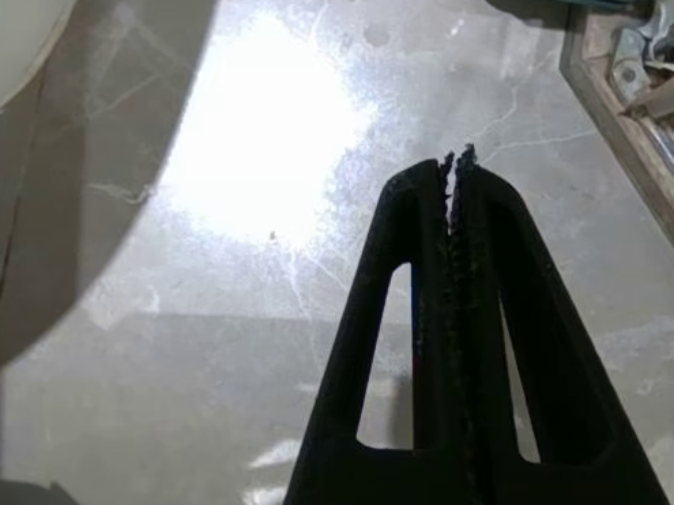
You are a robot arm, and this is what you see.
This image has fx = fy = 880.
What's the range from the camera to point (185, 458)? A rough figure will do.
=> It's about 58 centimetres away.
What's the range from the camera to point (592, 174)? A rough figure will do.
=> It's about 57 centimetres away.
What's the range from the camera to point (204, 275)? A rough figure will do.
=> It's about 58 centimetres away.
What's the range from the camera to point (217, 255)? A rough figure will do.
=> It's about 58 centimetres away.
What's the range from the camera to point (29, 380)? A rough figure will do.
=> It's about 58 centimetres away.
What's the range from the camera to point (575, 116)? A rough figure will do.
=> It's about 56 centimetres away.
